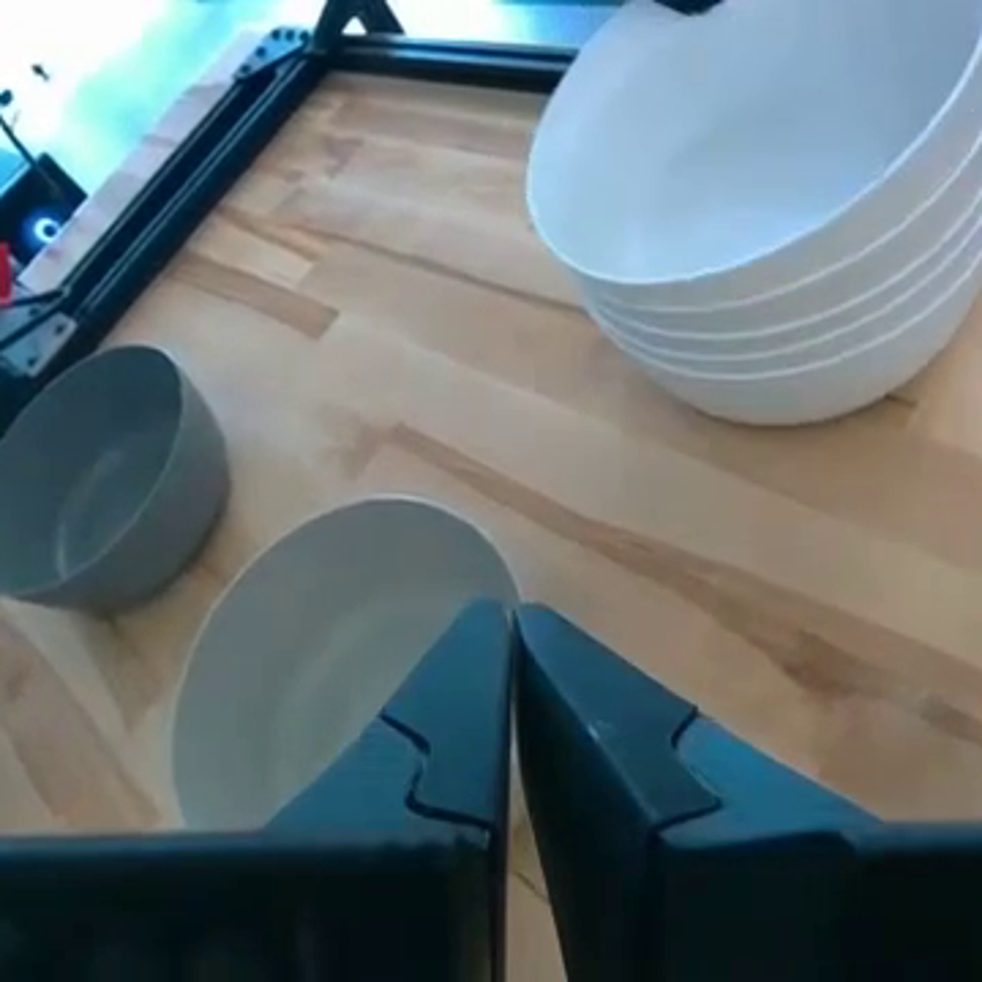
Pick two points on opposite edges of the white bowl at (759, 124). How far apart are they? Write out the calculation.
Physical span: about 14.9 cm
Edges: (533, 154), (961, 154)
Span in the image = 961 - 533 = 428 px
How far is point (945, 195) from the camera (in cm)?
26.2
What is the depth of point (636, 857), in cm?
6.5
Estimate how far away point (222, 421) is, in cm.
54.1
